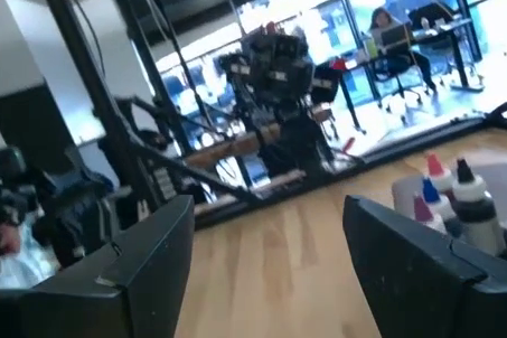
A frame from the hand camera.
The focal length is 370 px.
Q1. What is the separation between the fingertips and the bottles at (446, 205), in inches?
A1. roughly 11.3 inches

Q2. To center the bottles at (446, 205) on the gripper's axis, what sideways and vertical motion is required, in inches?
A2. right by 6.9 inches, then down by 4.1 inches

